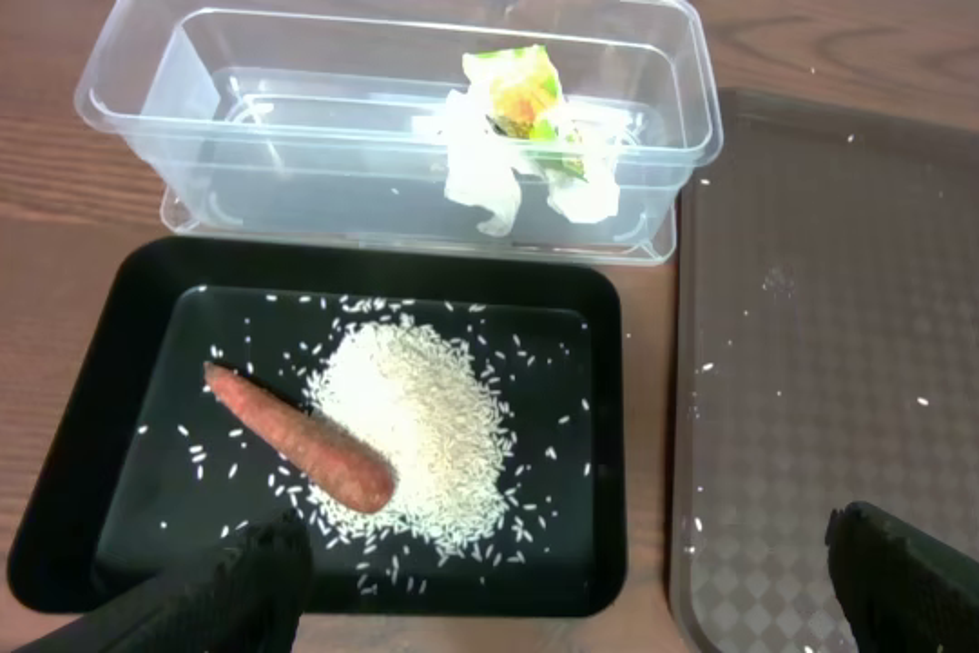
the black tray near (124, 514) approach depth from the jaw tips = 16 cm
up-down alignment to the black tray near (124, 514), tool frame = 15 cm down
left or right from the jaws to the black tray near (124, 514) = left
